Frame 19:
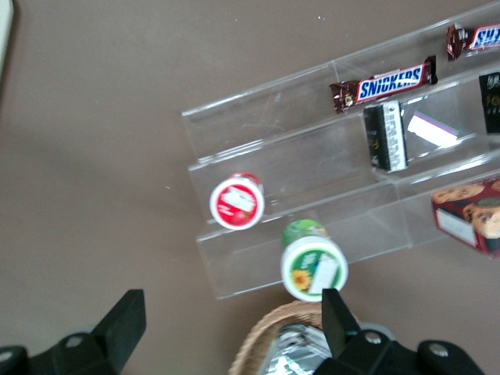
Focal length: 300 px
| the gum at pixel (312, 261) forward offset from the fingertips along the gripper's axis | 3.9 inches. |
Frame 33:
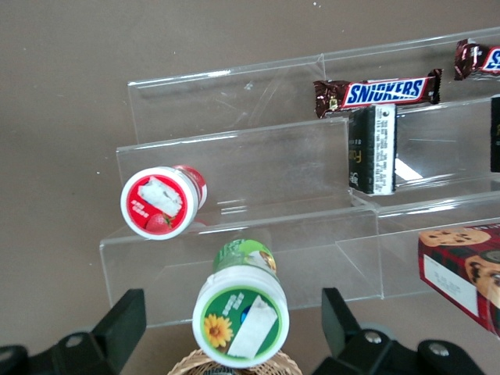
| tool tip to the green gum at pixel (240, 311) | 0.7 inches. |
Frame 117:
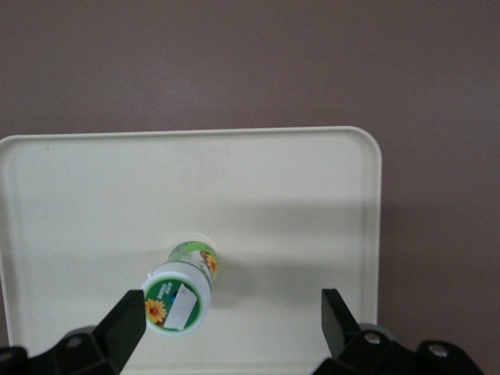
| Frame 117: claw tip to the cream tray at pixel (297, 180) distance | 6.7 inches. |
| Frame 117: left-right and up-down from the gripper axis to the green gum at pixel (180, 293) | Left: 1.8 inches, down: 1.5 inches. |
